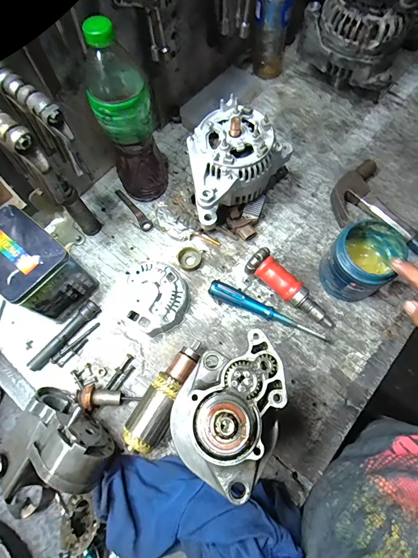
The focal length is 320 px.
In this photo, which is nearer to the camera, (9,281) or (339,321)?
(9,281)

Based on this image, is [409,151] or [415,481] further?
[409,151]

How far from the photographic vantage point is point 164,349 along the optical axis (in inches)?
19.11

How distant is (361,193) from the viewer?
0.549 meters

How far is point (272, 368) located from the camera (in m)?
0.306

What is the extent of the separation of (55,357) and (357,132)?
679mm

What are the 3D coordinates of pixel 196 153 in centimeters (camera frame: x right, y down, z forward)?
(-1.9, -18.0, 46.0)

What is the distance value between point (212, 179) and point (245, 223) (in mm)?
105

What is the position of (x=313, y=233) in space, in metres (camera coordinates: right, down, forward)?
(0.181, -0.078, 0.550)

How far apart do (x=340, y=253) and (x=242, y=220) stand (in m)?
0.173

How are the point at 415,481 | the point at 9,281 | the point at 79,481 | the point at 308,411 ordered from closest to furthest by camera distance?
the point at 415,481, the point at 79,481, the point at 9,281, the point at 308,411

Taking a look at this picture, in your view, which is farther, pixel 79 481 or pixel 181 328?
pixel 181 328

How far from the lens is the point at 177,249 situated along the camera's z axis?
1.783 feet

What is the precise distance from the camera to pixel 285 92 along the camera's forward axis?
67.0 cm

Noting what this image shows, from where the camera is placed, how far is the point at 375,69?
569mm

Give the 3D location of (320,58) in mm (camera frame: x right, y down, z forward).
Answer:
(210, -414, 601)

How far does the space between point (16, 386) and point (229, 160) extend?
454 millimetres

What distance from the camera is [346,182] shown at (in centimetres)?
55.1

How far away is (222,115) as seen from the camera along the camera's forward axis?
18.53 inches

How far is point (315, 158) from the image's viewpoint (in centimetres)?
60.8

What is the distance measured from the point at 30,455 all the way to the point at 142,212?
381 millimetres

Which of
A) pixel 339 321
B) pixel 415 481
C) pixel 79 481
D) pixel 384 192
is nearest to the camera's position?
pixel 415 481

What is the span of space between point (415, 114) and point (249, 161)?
447 mm
